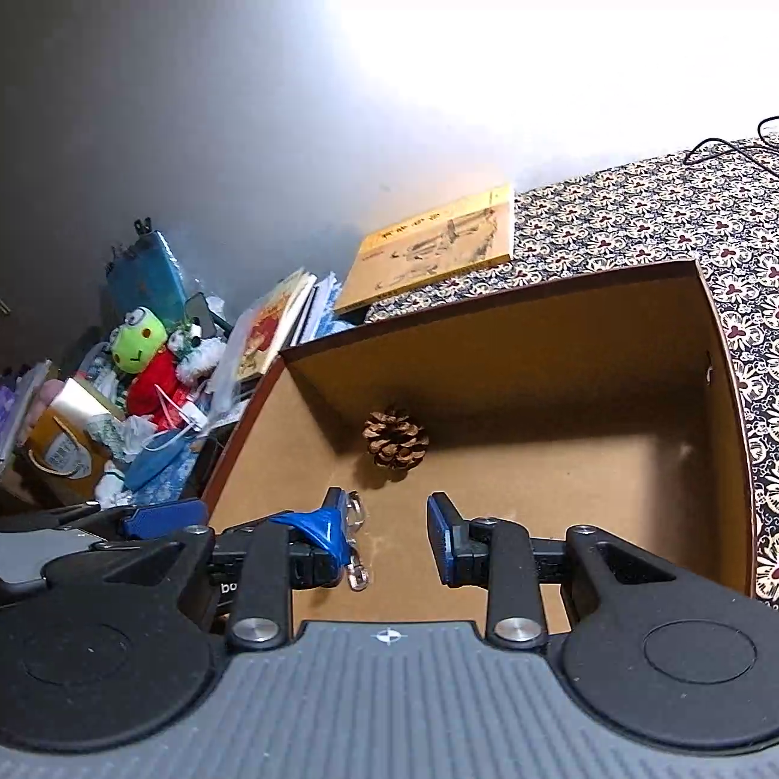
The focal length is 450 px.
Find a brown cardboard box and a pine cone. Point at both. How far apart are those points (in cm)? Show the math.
Brown cardboard box: at (586, 398), depth ≈ 30.5 cm
Pine cone: at (396, 442), depth ≈ 34.7 cm
Difference in the image plane ≈ 14.2 cm
Depth difference = 34.7 - 30.5 = 4.2 cm
Straight-line distance = sqrt(difference in the image plane^2 + depth difference^2) = sqrt(14.2^2 + 4.2^2) = 14.8 cm
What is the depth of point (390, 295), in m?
0.561
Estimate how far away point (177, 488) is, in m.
0.572
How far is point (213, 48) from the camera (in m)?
0.484
